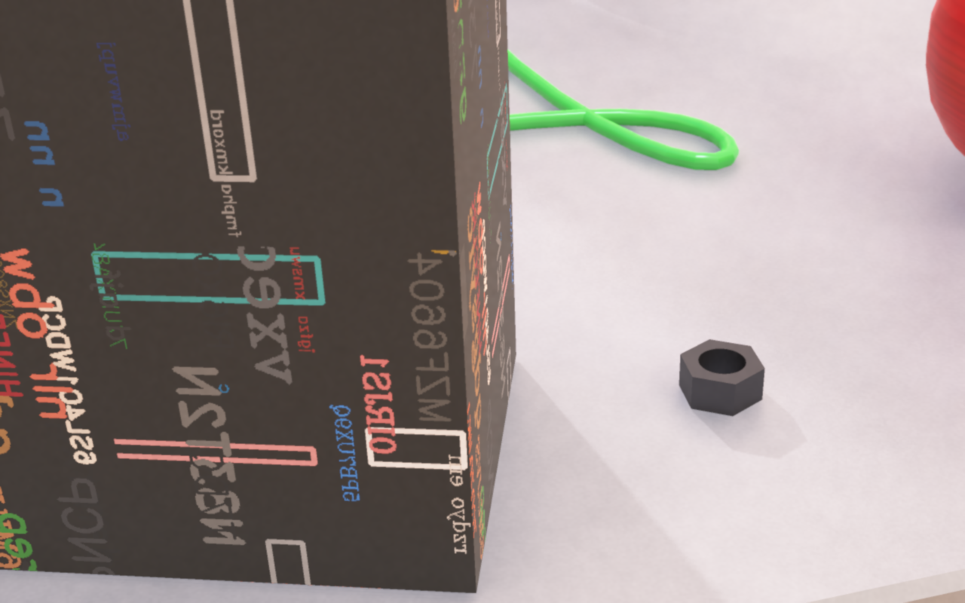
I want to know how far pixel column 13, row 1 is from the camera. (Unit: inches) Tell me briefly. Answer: Looks like 6 inches.
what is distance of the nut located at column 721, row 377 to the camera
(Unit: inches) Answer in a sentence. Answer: I'd say 9 inches.
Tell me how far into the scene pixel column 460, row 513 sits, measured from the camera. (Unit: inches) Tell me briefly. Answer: 7 inches from the camera.
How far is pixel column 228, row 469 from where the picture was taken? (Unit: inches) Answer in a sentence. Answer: Its depth is about 7 inches.
